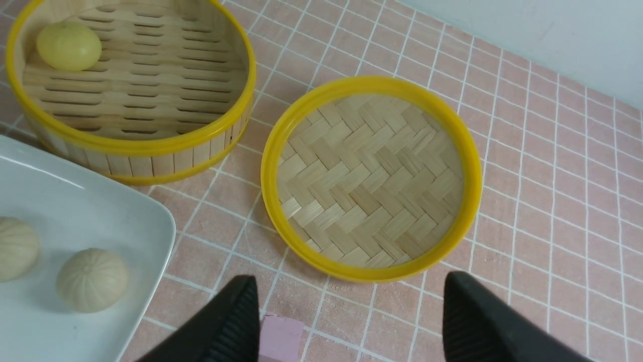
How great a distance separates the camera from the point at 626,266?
0.557 m

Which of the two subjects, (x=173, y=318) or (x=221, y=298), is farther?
(x=173, y=318)

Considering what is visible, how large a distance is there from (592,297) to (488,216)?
145mm

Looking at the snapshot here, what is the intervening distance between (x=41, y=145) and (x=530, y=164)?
0.563 m

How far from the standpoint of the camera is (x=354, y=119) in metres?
0.508

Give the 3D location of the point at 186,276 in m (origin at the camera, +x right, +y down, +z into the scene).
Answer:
(-0.132, 0.080, 0.418)

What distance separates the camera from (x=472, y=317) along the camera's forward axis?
0.315ft

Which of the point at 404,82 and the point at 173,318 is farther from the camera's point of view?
the point at 404,82

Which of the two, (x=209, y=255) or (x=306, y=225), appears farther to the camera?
(x=306, y=225)

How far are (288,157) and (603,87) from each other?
533 mm

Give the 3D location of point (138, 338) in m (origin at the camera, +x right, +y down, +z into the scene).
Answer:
(-0.161, 0.125, 0.384)

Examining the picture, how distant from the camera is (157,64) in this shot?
49.5cm

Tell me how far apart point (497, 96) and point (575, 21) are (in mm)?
151

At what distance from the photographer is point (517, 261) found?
0.519 metres

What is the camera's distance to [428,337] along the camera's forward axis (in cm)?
44.8

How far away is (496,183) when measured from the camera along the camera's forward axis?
22.36 inches

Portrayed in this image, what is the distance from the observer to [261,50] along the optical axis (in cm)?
57.8

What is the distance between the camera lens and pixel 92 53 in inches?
17.60

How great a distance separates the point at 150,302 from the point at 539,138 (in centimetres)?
52.6

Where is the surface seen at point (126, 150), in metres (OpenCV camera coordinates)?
(-0.178, -0.034, 0.398)

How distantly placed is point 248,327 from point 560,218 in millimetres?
553

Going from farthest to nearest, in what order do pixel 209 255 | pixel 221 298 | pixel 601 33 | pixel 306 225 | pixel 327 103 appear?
pixel 601 33
pixel 327 103
pixel 306 225
pixel 209 255
pixel 221 298

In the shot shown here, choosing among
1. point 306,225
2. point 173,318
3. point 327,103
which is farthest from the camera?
point 327,103
